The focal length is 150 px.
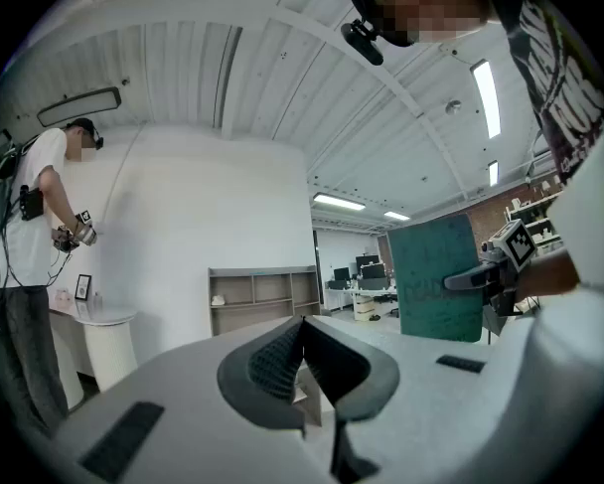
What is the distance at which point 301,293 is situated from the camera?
135.0 centimetres

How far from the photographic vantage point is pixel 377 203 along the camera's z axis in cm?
374.8

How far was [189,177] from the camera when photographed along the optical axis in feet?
3.601

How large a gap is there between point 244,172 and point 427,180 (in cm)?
367.4

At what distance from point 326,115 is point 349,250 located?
428.7cm

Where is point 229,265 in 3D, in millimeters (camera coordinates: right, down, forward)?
(-574, 190, 1117)

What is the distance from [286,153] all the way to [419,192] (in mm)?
3524

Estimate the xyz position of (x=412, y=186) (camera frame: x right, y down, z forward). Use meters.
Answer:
(2.570, -1.301, 2.921)

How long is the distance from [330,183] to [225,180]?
2.064 m

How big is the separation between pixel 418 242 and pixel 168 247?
4.611 feet

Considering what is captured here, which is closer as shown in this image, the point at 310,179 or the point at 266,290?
the point at 266,290

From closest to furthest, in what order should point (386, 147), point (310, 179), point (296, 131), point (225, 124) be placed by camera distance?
point (225, 124) < point (296, 131) < point (386, 147) < point (310, 179)

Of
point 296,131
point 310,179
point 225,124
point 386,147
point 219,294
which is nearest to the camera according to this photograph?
point 219,294

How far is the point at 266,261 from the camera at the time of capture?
50.05 inches

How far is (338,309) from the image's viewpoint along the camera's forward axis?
4280mm

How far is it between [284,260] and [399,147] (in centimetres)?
237.4

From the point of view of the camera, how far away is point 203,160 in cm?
119.1

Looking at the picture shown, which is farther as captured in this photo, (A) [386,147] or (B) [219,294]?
(A) [386,147]

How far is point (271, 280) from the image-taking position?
4.106 ft

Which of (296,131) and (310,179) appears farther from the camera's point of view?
(310,179)

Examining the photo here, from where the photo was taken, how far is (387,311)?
364.2 centimetres

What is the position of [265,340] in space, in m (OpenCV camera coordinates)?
(-0.020, 0.053, 0.071)

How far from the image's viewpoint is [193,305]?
909 mm
